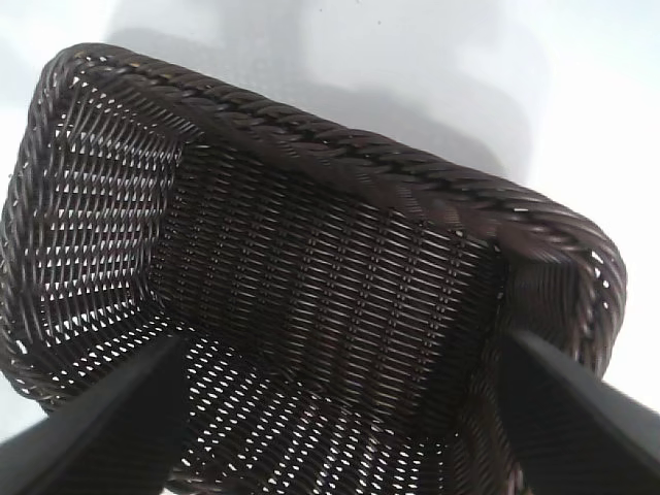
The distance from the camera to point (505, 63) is 318 mm.
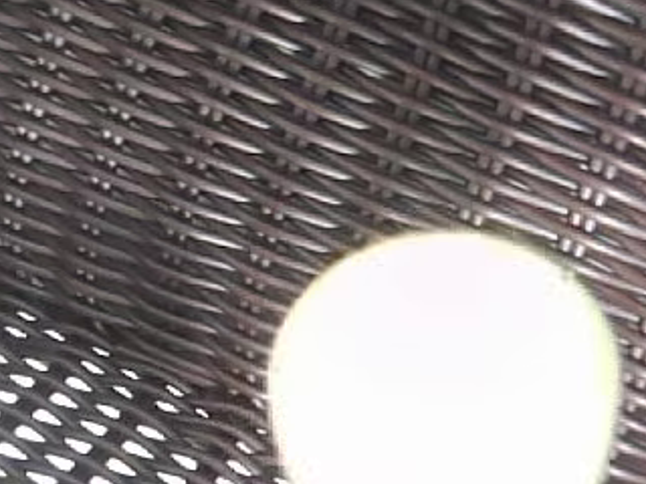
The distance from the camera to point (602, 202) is 206 mm.
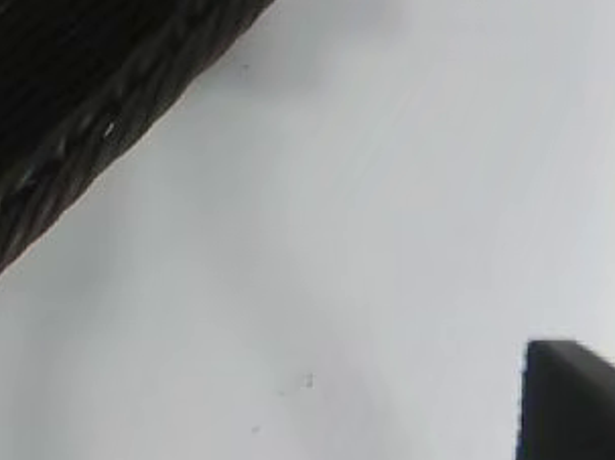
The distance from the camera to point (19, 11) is 336 mm.
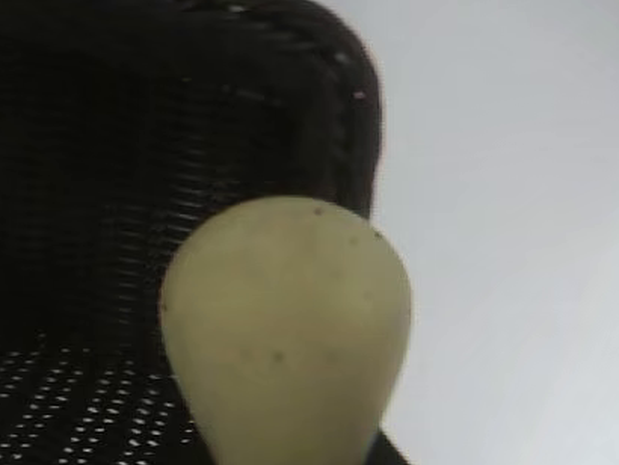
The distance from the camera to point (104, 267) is 298 mm.
